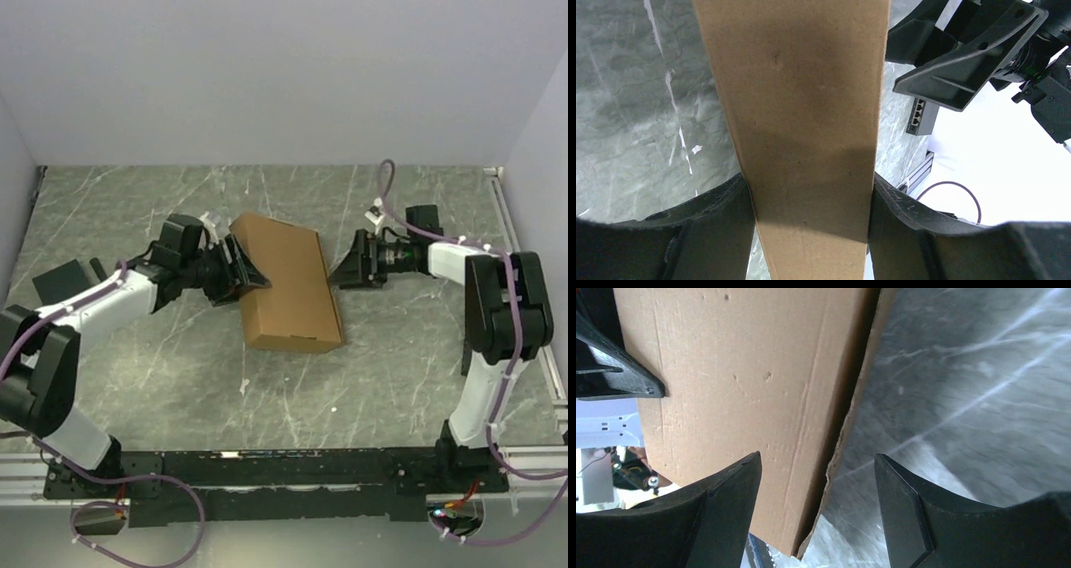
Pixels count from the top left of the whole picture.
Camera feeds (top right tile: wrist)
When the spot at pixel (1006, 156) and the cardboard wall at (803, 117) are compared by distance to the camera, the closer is the cardboard wall at (803, 117).
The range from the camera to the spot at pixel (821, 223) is 0.123 m.
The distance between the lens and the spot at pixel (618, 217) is 0.177 m.
